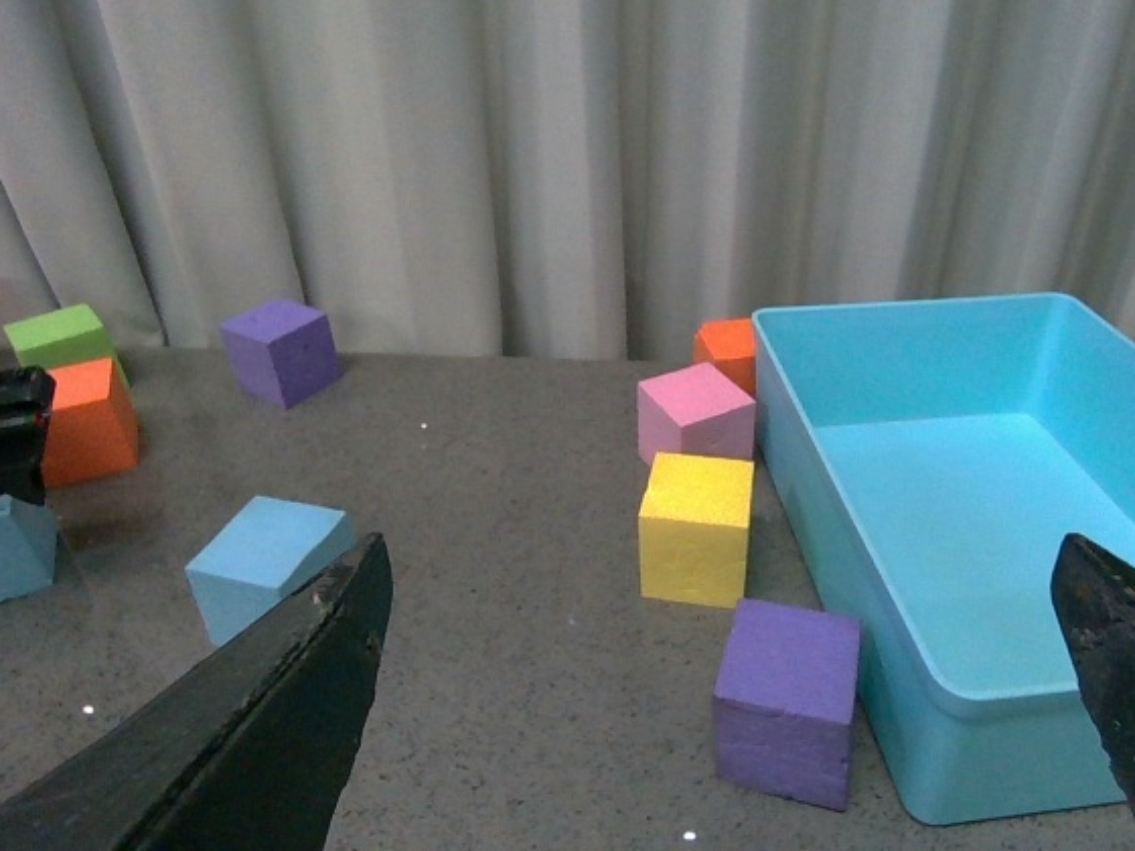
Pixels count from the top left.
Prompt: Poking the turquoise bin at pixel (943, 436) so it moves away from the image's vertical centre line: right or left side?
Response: left

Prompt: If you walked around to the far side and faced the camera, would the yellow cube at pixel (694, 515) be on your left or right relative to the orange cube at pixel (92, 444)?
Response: left

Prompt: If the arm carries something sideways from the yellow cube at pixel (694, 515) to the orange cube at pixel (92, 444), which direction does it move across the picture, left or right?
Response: left

